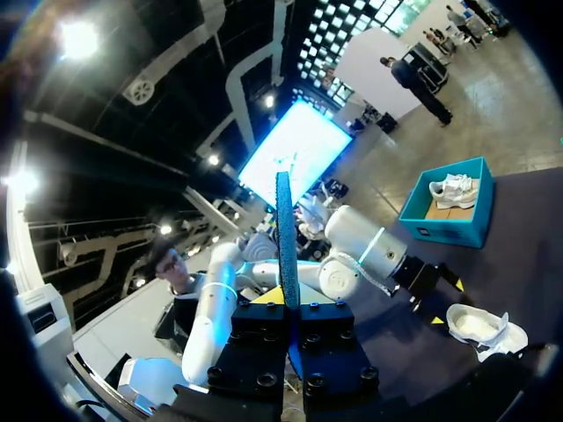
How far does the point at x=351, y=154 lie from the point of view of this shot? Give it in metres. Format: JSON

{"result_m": 6.00}

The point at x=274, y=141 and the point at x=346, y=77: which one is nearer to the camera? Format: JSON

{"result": "point at x=274, y=141"}

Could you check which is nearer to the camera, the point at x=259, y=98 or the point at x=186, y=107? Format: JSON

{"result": "point at x=186, y=107"}

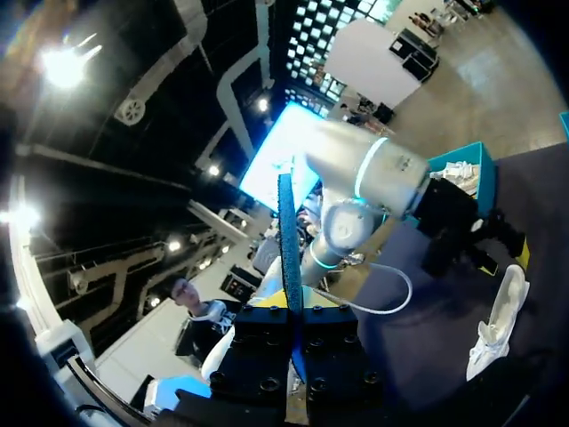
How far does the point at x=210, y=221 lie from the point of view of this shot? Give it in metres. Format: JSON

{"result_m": 5.97}

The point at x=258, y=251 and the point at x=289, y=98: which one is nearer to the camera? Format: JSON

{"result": "point at x=258, y=251"}

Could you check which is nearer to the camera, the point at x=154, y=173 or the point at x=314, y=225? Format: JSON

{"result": "point at x=314, y=225"}

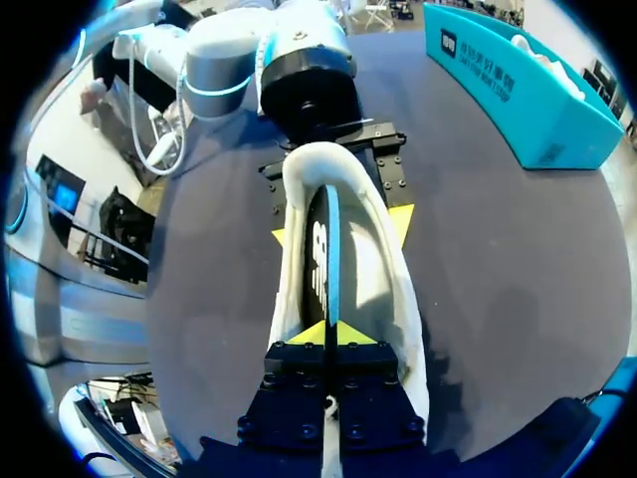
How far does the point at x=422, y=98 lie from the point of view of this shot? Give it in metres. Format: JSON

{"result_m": 0.25}

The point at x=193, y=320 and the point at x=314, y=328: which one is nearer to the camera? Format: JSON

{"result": "point at x=314, y=328"}

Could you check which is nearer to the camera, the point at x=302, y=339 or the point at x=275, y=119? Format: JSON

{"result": "point at x=302, y=339"}

